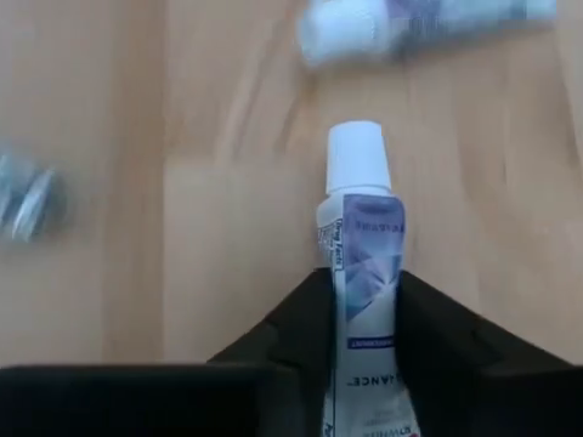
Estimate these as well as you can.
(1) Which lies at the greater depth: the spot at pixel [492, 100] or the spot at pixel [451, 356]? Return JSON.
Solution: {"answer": "spot at pixel [492, 100]"}
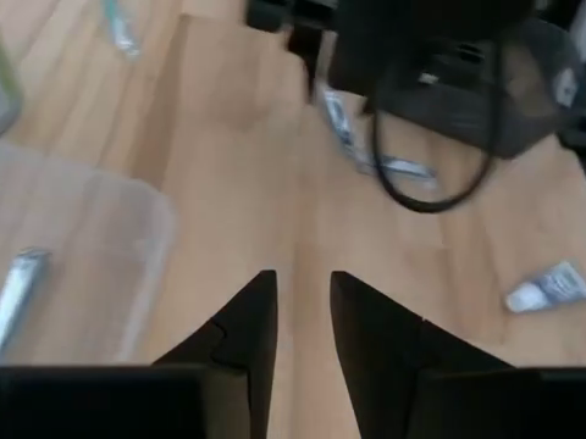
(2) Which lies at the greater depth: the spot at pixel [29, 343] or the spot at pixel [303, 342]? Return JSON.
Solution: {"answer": "spot at pixel [303, 342]"}
